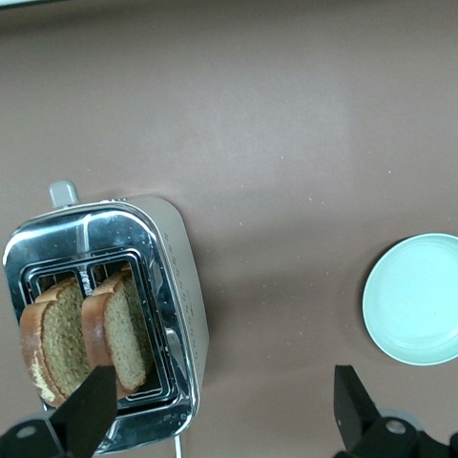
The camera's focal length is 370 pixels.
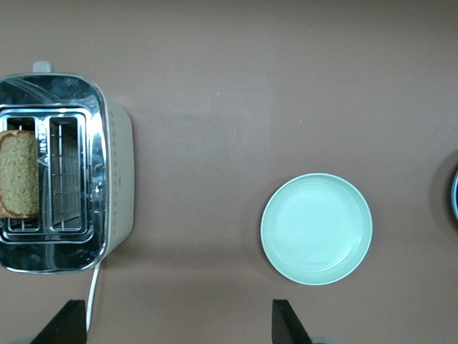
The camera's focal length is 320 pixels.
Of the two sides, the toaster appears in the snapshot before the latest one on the left.
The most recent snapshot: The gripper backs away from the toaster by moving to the right.
